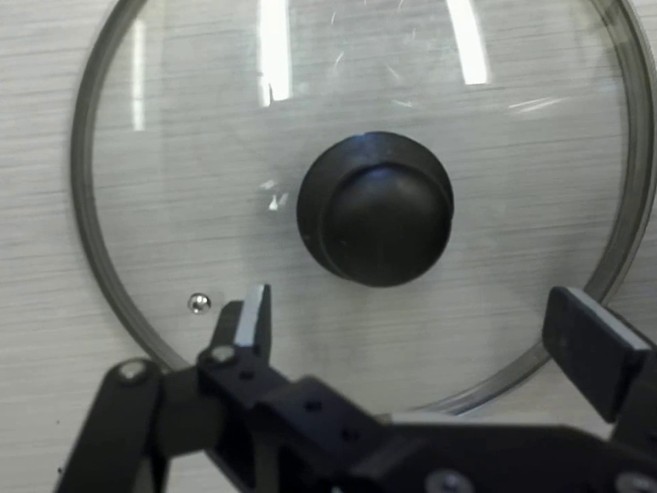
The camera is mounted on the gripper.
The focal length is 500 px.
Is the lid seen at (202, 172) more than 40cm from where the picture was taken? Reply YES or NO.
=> NO
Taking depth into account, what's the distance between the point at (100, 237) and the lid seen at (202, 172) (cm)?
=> 5.6cm
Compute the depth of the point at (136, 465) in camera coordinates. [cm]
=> 8.2cm
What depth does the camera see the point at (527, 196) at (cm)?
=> 23.0cm
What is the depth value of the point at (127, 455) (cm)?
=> 8.4cm
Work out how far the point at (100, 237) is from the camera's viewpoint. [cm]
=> 22.5cm
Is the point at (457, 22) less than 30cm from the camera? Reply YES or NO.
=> YES
